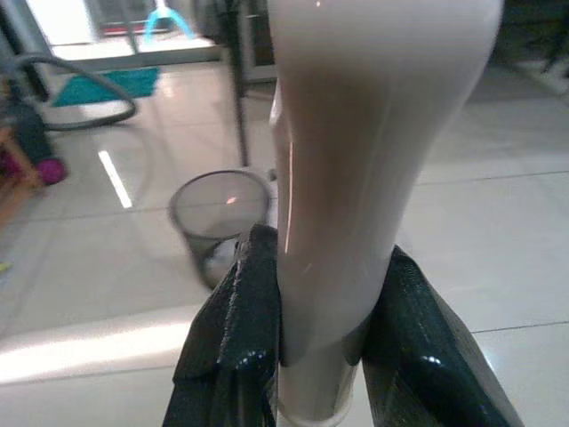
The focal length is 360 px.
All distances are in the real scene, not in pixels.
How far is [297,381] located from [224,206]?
2.960ft

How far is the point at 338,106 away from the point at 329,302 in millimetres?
34

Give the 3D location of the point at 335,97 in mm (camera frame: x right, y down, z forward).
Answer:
(8, -20, 63)

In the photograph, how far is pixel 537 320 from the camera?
84.8cm

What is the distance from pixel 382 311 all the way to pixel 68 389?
959mm

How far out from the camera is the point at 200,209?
0.918 m

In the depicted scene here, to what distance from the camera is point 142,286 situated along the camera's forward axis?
0.948 metres

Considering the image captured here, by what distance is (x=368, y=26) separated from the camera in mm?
55

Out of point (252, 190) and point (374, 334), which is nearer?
point (374, 334)

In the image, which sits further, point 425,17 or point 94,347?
point 94,347

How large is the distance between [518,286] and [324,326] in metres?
1.032

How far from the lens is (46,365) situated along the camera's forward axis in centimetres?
83.1

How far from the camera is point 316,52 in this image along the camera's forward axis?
60 millimetres

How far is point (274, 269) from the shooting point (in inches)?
2.69

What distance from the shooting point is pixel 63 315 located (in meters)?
0.904

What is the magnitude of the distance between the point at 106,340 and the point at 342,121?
962 millimetres

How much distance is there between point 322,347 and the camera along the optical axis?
68 millimetres

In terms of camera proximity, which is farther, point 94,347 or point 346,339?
point 94,347

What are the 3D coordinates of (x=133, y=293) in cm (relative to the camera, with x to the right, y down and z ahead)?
(-39.6, 20.6, 93.7)

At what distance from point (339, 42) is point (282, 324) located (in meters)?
0.049

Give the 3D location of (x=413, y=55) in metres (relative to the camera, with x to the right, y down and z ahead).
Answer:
(0.020, -0.025, 0.058)
